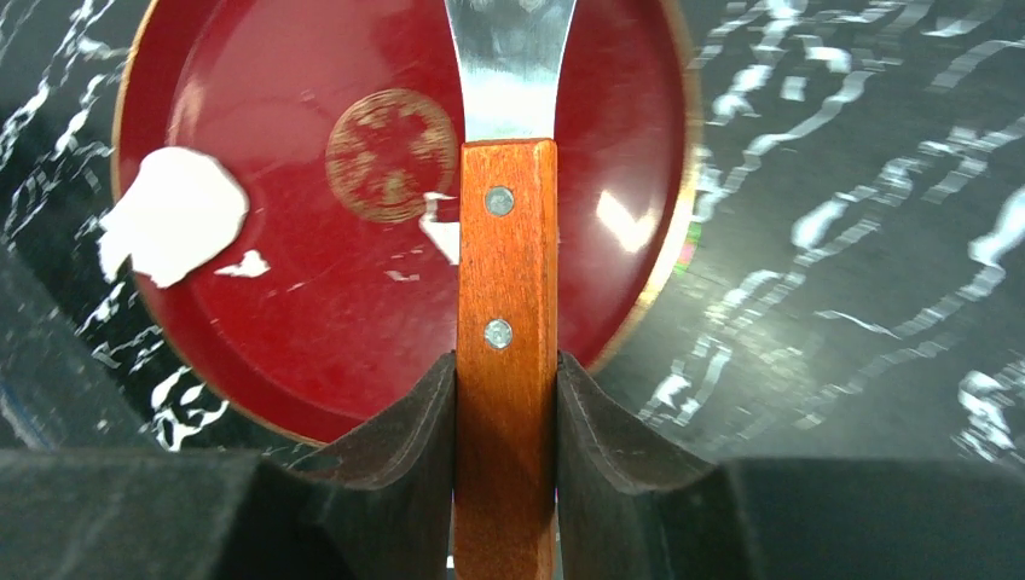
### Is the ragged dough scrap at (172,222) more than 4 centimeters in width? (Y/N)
Y

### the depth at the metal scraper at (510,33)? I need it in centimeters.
Looks like 12.0 centimeters.

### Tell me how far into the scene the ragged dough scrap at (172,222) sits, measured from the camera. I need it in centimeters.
I'd estimate 27.7 centimeters.

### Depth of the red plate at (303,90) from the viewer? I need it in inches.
Maybe 11.2 inches.

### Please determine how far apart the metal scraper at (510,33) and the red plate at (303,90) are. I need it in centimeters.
They're about 20.6 centimeters apart.

